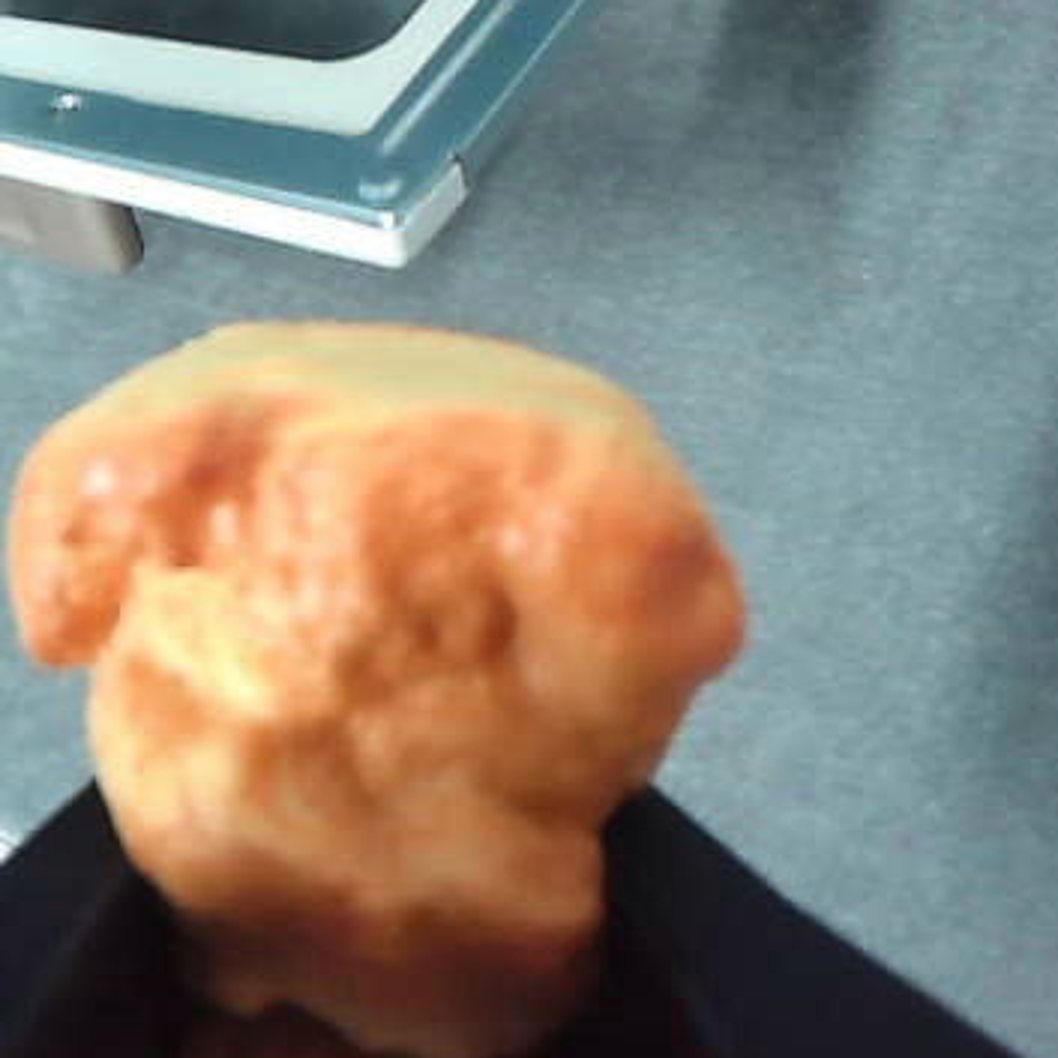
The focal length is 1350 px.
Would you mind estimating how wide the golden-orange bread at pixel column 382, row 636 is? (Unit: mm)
It's about 42 mm across.
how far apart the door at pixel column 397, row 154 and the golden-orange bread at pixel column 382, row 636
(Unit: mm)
That's roughly 144 mm.
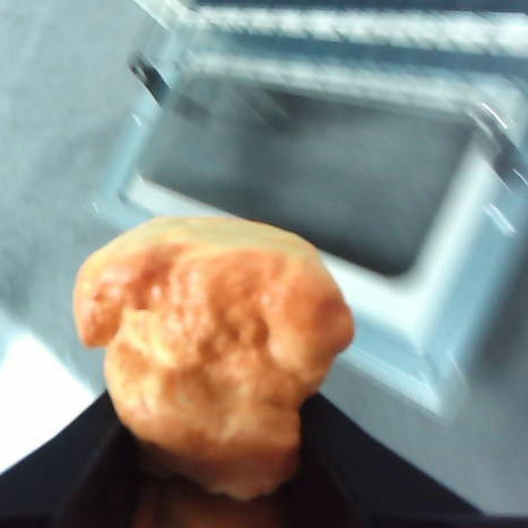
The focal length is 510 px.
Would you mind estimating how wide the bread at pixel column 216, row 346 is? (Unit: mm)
It's about 45 mm across.
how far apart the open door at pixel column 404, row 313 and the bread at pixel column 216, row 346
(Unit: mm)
That's roughly 223 mm.
